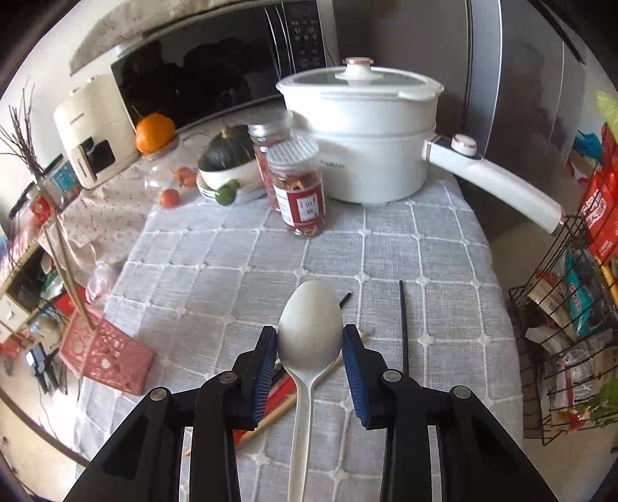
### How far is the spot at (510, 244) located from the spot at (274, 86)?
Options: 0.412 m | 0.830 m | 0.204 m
0.830 m

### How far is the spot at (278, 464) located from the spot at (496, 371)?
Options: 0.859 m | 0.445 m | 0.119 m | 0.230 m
0.230 m

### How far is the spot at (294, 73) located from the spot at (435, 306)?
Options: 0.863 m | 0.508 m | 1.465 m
0.508 m

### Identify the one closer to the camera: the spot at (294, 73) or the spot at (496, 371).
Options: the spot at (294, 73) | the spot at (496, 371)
the spot at (496, 371)

